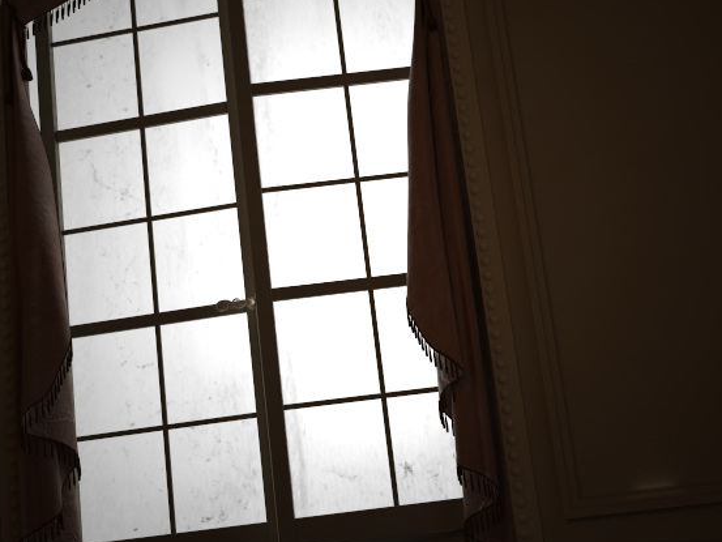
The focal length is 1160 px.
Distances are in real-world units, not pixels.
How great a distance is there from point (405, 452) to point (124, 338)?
0.92 meters

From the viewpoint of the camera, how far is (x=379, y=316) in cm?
329

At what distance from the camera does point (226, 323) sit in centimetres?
342

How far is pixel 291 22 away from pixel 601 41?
975 mm

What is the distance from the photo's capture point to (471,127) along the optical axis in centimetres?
311

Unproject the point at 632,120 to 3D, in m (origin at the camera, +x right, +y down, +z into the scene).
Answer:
(0.69, -0.38, 2.92)

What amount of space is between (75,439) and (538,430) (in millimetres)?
1258

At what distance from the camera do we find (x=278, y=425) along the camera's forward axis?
321 centimetres

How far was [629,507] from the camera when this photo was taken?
2.78 m

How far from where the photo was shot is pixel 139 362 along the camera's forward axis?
11.3 ft

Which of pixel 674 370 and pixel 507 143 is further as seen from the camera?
pixel 507 143

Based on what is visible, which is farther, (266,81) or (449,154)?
(266,81)

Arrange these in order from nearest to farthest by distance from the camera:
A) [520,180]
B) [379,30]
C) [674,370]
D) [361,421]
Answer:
[674,370] < [520,180] < [361,421] < [379,30]

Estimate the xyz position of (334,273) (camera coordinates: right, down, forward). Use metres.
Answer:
(-0.07, 0.01, 3.32)

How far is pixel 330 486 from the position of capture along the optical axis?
3.19 meters

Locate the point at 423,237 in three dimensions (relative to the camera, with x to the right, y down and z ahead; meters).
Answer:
(0.16, -0.09, 3.02)

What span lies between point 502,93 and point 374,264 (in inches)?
24.4

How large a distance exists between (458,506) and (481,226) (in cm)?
76

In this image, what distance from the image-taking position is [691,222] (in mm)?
2818

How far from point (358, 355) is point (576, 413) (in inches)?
26.4

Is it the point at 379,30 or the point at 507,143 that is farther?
the point at 379,30

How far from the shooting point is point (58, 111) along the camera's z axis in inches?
144

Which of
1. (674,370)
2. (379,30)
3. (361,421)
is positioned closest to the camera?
(674,370)
